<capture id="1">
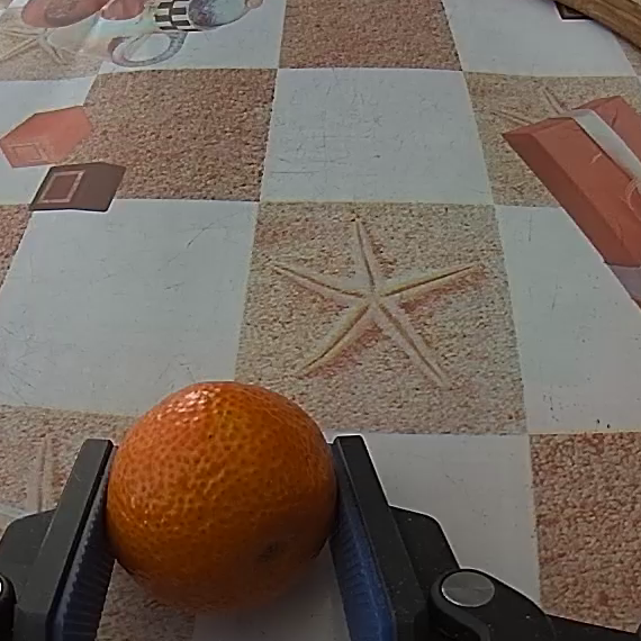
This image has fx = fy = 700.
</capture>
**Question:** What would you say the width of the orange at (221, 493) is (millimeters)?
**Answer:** 34

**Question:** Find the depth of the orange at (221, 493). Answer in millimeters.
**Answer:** 92

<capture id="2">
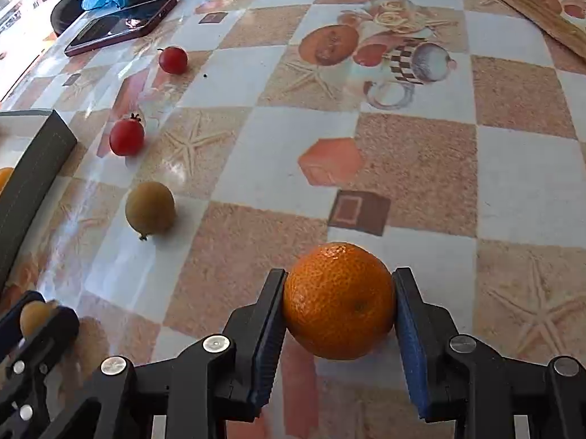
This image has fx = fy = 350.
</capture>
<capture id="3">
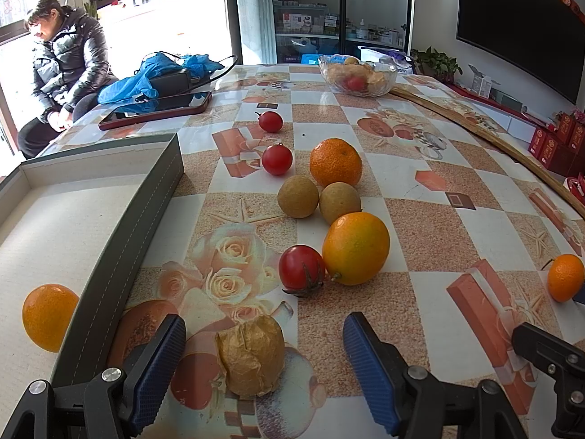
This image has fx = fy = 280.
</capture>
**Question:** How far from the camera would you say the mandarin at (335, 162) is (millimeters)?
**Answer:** 166

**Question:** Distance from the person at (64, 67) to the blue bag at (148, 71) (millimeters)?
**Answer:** 1037

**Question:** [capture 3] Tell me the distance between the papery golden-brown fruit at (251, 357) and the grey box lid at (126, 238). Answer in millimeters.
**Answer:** 90

